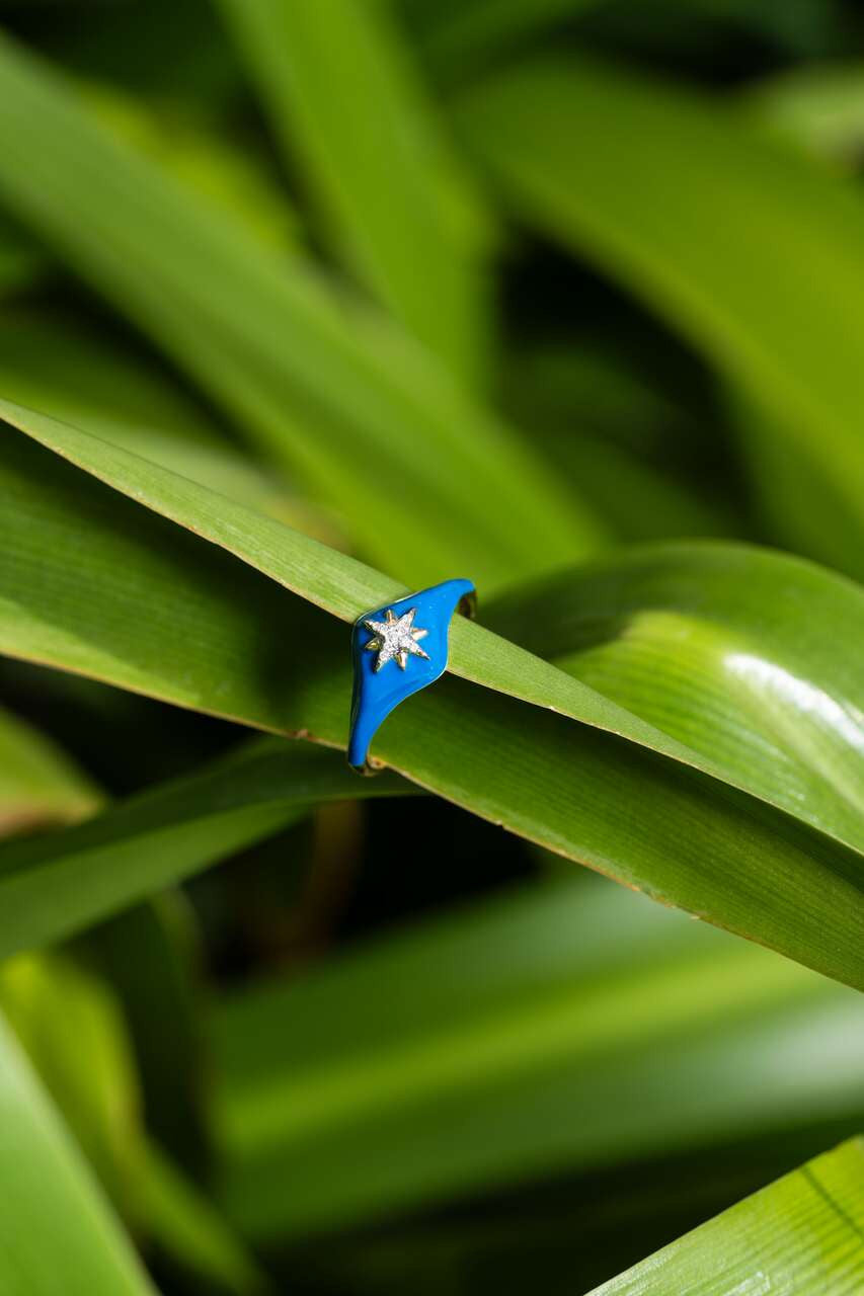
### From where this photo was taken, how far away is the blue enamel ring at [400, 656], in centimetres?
15.8 cm

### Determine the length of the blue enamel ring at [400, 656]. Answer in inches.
0.8 in

